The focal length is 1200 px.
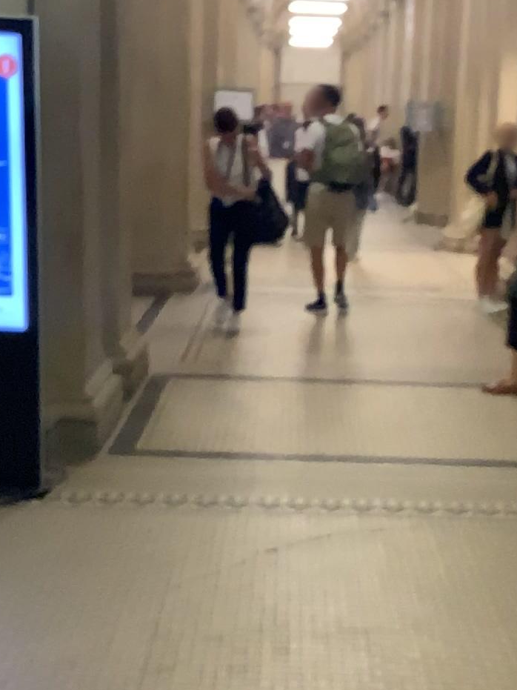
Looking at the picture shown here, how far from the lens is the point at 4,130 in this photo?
15.1 ft

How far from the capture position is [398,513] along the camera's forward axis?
180 inches

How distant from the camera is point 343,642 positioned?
3.45 m

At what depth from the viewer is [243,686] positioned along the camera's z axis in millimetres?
3174

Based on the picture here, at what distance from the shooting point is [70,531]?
4.34 m

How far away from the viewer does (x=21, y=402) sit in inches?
184
